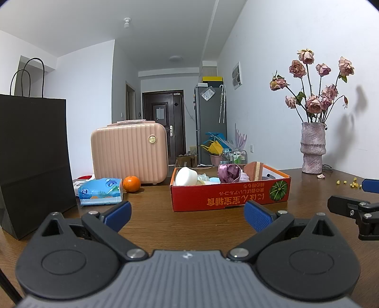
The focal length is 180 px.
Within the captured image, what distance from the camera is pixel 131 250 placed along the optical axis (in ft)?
0.199

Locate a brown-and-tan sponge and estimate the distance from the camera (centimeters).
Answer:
(255, 171), 49.1 centimeters

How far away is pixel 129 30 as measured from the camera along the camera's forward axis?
2.208 m

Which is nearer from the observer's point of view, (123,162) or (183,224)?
(183,224)

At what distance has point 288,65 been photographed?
1.042 metres

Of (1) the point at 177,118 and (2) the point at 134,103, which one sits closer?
(2) the point at 134,103

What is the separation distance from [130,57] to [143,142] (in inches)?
141.16

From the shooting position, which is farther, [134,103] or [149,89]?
[149,89]

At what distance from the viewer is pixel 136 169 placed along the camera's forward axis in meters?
0.643

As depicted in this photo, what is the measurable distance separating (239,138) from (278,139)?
43.48 inches

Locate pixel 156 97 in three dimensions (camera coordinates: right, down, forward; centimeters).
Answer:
(-89.9, -169.2, 467.7)

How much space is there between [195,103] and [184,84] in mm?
1810

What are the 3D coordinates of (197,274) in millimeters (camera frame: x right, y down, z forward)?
(3, 37, 48)

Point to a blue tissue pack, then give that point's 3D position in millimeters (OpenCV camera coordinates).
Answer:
(100,192), at (-250, 96, 457)

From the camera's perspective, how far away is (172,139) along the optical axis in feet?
16.011

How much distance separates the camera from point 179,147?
492.0cm

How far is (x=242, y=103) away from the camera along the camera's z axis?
2.247 meters

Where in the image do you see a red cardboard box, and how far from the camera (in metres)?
(227,198), 0.423 metres

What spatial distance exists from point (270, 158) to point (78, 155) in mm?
2934

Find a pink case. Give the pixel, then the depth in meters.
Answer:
(129, 151), 0.631 meters

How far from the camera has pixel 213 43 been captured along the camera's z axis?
2706mm

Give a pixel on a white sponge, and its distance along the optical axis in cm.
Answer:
(186, 176), 45.0 cm

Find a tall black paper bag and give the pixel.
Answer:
(33, 161)
